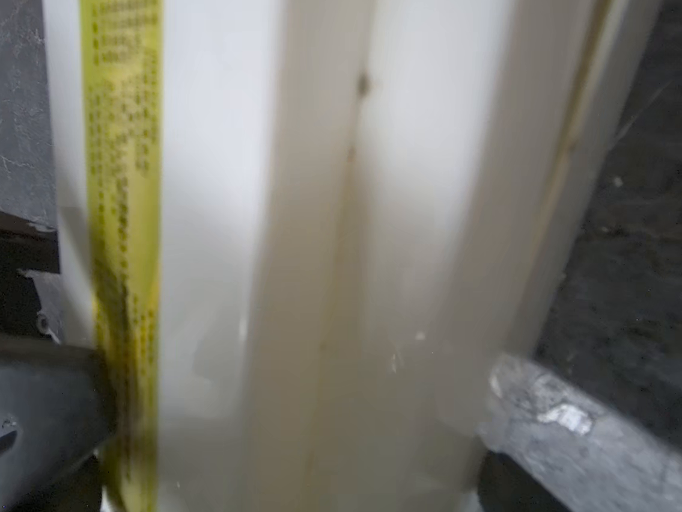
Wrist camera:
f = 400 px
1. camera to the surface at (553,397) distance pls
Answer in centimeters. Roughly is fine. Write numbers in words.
Twelve centimetres.
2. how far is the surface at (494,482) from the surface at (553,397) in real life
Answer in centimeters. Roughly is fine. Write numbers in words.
Four centimetres.
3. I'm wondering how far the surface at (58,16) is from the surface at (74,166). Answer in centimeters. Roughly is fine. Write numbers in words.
Three centimetres.
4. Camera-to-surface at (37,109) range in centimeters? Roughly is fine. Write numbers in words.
Twenty-eight centimetres.
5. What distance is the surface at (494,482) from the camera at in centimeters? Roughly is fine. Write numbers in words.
Nine centimetres.
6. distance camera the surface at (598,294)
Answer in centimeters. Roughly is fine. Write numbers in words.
Eleven centimetres.
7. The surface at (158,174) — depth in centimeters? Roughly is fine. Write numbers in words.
Six centimetres.
